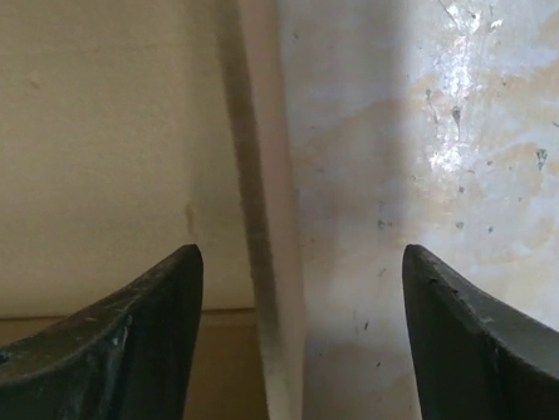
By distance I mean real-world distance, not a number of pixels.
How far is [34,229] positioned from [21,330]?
0.040 meters

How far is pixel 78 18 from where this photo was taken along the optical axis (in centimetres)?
14.8

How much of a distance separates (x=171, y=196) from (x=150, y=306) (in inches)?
2.93

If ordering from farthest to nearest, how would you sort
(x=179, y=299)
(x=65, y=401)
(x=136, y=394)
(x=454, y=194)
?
(x=454, y=194) > (x=179, y=299) > (x=136, y=394) > (x=65, y=401)

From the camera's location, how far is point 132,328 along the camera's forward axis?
0.092 m

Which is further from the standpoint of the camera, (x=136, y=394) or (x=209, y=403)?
(x=209, y=403)

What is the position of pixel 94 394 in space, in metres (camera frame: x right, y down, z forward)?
(-0.025, 0.025, 0.077)

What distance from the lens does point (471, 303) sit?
99 mm

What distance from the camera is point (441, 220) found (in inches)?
6.68

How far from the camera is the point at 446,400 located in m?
0.103

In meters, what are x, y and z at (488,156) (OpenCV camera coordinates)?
(0.063, -0.016, 0.158)

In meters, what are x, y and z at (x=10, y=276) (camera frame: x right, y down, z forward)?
(-0.091, 0.022, 0.191)

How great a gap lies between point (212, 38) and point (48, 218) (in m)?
0.081

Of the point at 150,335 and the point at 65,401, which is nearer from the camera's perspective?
the point at 65,401

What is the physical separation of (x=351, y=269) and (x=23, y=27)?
4.76 inches

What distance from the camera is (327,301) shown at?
0.188m

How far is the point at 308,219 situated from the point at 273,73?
0.173 feet

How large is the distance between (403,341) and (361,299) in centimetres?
2.4

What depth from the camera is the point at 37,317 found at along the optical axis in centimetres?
20.0

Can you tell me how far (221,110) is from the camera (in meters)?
0.157

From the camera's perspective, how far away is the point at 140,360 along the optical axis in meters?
0.096

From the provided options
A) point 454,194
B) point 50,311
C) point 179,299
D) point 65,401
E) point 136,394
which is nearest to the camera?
point 65,401

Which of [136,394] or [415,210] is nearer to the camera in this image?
[136,394]
